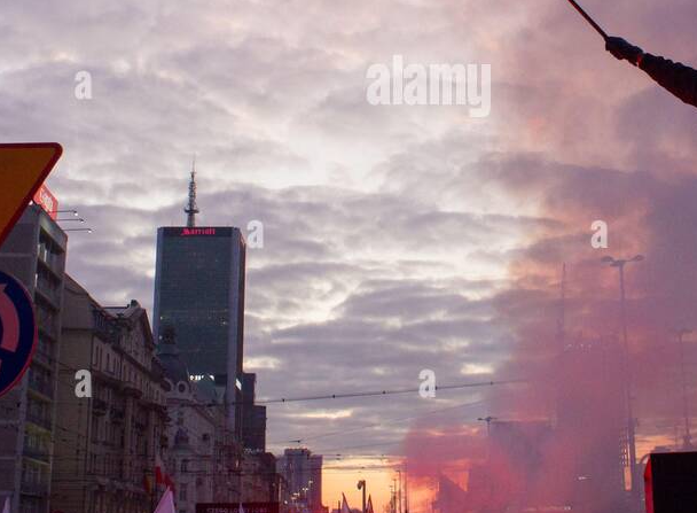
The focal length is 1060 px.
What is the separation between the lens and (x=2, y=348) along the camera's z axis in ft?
19.2

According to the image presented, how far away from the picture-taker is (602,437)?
2341 centimetres

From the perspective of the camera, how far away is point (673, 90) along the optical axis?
633 cm

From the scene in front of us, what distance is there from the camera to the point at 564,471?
24.5m

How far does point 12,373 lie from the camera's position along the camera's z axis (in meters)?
5.84
